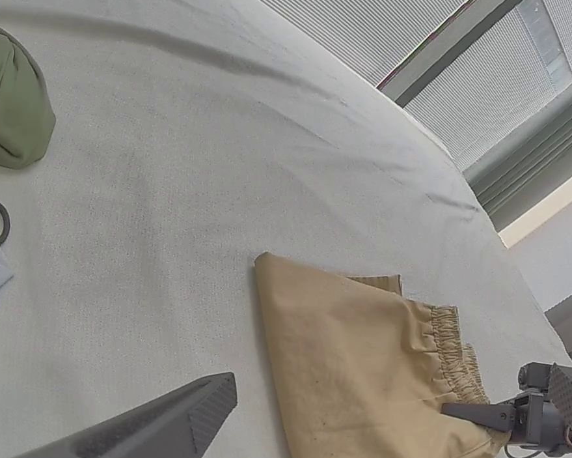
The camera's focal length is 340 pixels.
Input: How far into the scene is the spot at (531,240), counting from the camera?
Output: 67.9 in
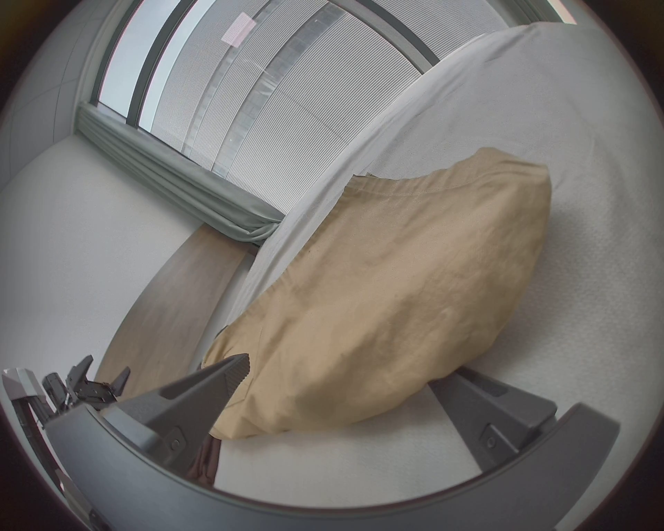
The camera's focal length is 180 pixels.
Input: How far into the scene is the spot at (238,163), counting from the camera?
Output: 40.2 in
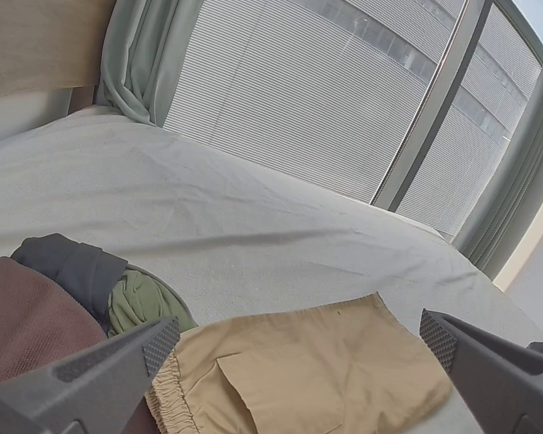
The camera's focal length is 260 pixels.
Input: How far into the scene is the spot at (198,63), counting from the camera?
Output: 40.3 in
